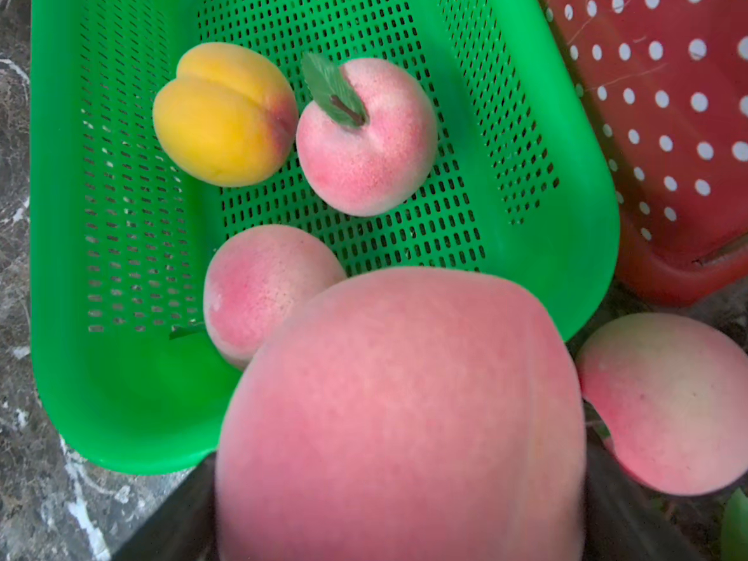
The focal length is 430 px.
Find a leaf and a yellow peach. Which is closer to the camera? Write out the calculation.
Leaf: pixel (746, 549), depth ≈ 20.7 cm
Yellow peach: pixel (225, 115), depth ≈ 23.6 cm
Depths: 20.7 < 23.6
Closer to the camera: leaf
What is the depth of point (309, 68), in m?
0.231
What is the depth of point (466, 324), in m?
0.081
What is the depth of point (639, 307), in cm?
25.1
